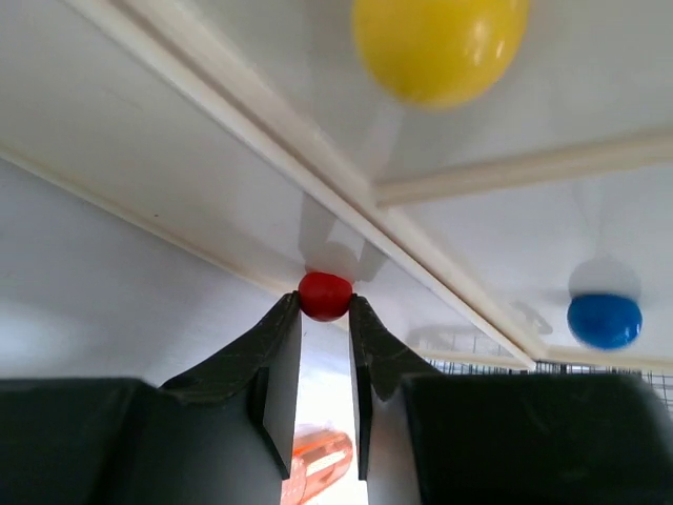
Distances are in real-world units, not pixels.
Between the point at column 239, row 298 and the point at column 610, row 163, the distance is 13.4 cm.
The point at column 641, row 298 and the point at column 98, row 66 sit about 14.3 cm from each other.
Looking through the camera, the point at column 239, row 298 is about 16.6 cm away.
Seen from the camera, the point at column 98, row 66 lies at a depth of 7.1 cm.
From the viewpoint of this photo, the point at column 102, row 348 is 12.6 cm away.
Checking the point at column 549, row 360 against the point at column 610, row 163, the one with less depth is the point at column 610, row 163.
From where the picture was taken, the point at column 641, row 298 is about 11.6 cm away.
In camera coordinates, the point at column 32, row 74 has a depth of 7.6 cm.
